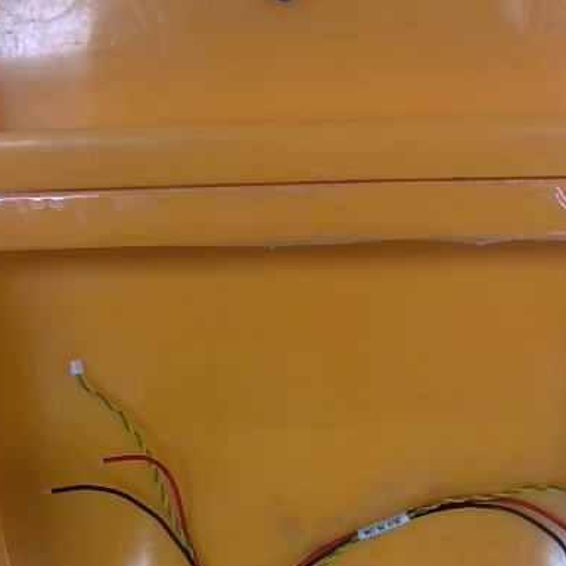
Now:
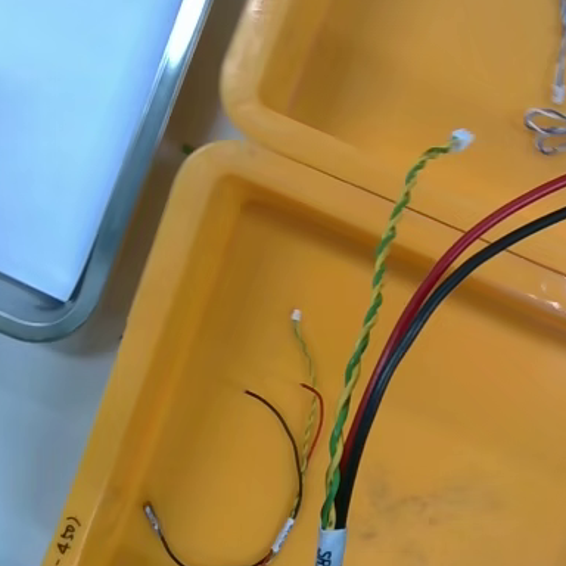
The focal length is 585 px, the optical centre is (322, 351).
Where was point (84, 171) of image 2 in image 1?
out of view
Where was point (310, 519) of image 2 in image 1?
out of view
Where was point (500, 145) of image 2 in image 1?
[215, 17]
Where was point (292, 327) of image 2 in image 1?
[80, 384]
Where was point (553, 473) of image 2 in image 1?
[499, 421]
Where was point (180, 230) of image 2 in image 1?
out of view
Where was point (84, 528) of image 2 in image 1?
out of view
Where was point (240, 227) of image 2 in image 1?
out of view
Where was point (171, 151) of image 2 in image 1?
out of view
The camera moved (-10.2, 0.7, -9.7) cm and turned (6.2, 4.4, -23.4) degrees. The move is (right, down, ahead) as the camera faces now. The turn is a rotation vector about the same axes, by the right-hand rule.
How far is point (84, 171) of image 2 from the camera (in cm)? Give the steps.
Match in image 1: out of view, so can't triangulate
Estimated depth ≈ 31.4 cm
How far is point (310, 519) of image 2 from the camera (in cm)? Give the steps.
Match in image 1: out of view, so can't triangulate
Estimated depth ≈ 34.7 cm
